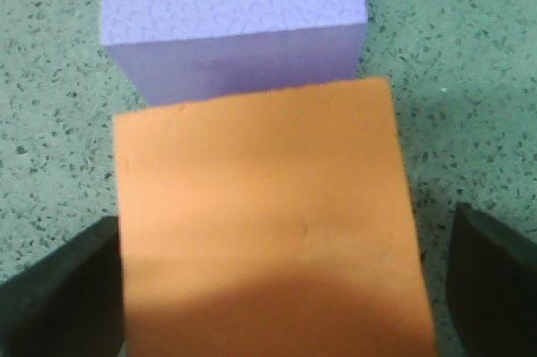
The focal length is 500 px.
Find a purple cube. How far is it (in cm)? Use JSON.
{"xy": [226, 1], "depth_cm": 11.4}
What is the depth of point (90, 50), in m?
0.18
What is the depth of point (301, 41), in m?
0.12
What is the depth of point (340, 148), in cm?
10.1
